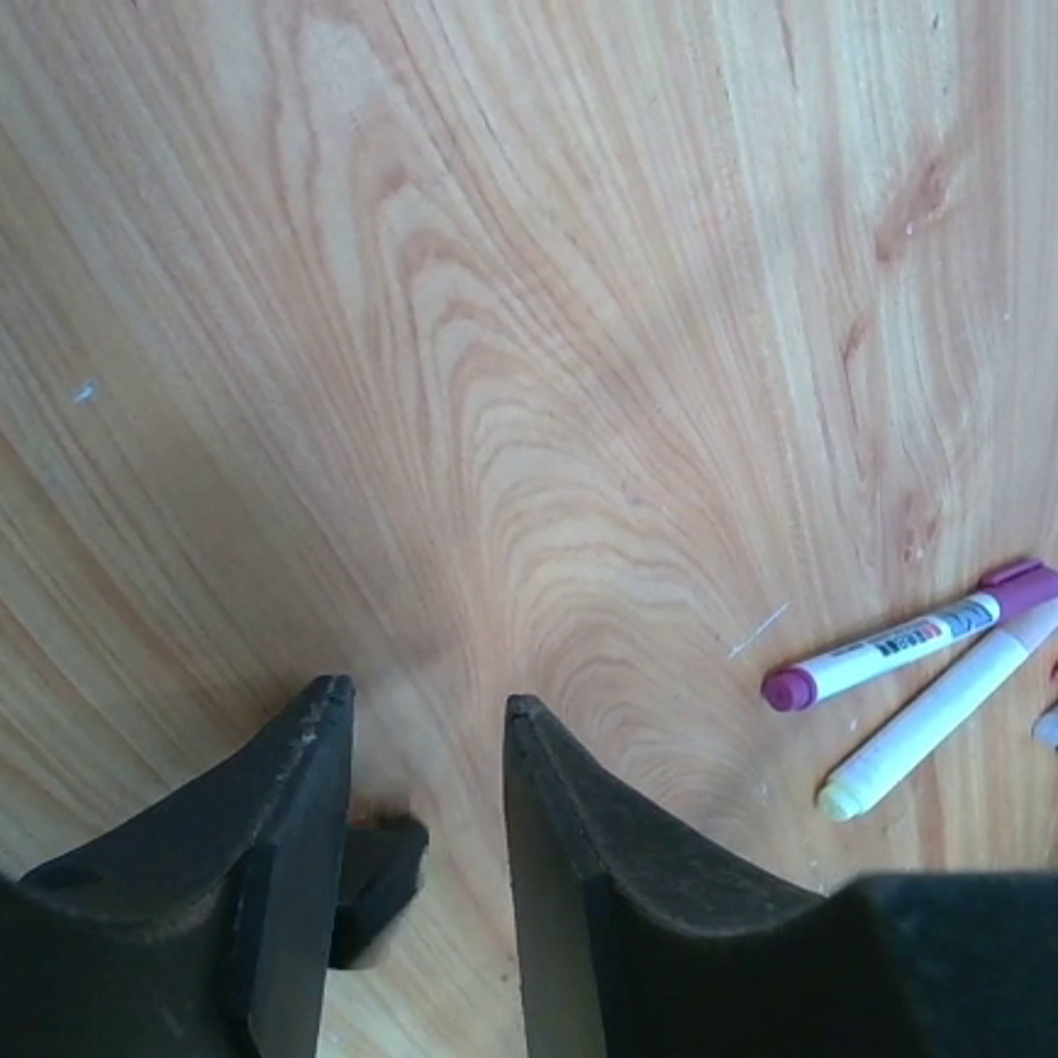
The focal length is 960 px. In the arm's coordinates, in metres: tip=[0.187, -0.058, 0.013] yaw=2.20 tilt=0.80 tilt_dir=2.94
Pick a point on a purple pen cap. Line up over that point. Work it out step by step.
Purple pen cap: pixel (1025, 583)
Going straight down, the gripper lands at: (381, 686)
Error right in the picture ≈ 0.231 m
Error up in the picture ≈ -0.028 m, ignoring height (the point only appears above the landing spot because of the viewpoint)
Picture right, in the arm's axes = (cos(yaw), sin(yaw)) = (cos(2.20), sin(2.20)) = (-0.589, 0.808)
Picture up, in the arm's axes = (-sin(yaw), cos(yaw)) = (-0.808, -0.589)
Move = error right × picture right + error up × picture up = 0.231 × (-0.589, 0.808) + (-0.028) × (-0.808, -0.589) = (-0.113, 0.203) m
New position = tip + move = (0.187, -0.058) + (-0.113, 0.203) = (0.074, 0.145) m
Distance to move = √((-0.113)² + 0.203²) = 0.232 m
Lined up to begin with (within 0.02 m)? 0.232 ≥ 0.02, so no
